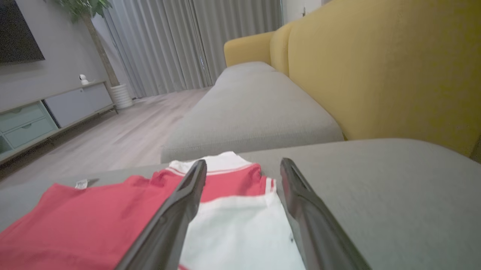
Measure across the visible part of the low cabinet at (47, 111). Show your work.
Actual span ≈ 35.0 cm
Endpoints: (41, 99), (57, 132)
Apparent span = √((57 − 41)² + (132 − 99)²) = 37 px
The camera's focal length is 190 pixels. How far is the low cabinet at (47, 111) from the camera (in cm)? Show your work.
Depth = focal length × actual span / apparent span = 190 × 35.0 / 37 = 179.7 cm
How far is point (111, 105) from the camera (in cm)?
260.3
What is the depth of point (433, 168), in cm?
25.3
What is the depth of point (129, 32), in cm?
313.1
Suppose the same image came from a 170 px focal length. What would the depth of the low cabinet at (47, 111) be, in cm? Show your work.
Depth = focal length × actual span / apparent span = 170 × 35.0 / 37 = 160.8 cm
